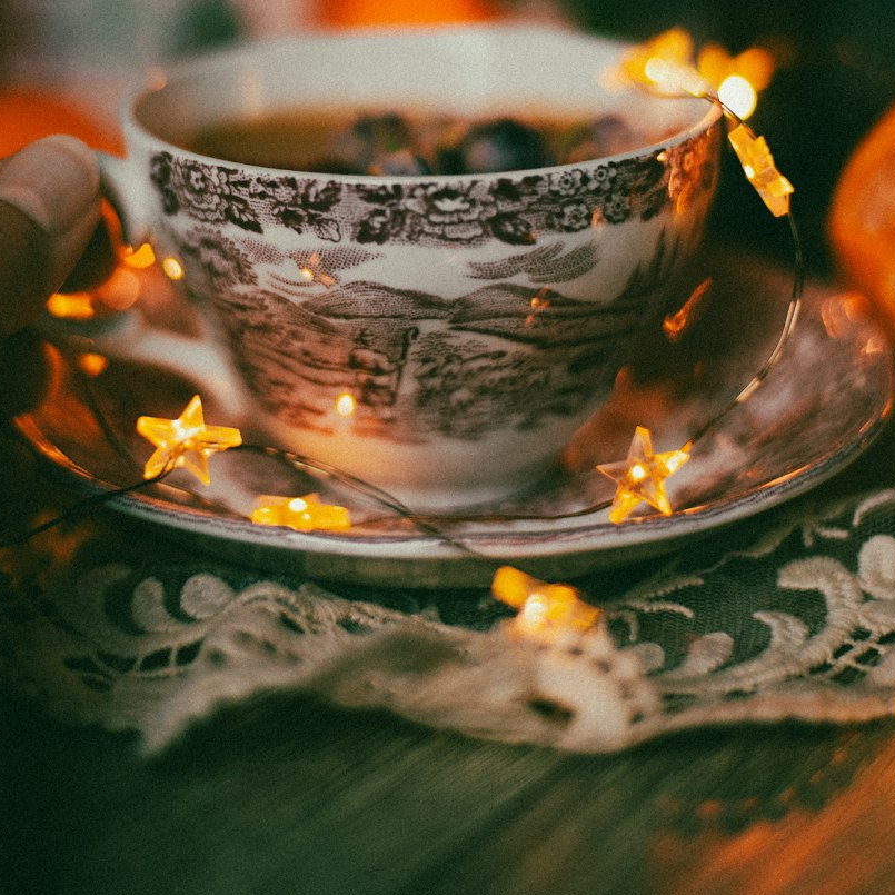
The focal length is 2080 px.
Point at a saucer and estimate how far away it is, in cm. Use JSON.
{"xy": [567, 494], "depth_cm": 35.5}
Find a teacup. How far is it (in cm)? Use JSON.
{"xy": [414, 259], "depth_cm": 32.2}
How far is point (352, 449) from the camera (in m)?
0.350
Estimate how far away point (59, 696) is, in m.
0.297
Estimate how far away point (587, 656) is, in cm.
29.8
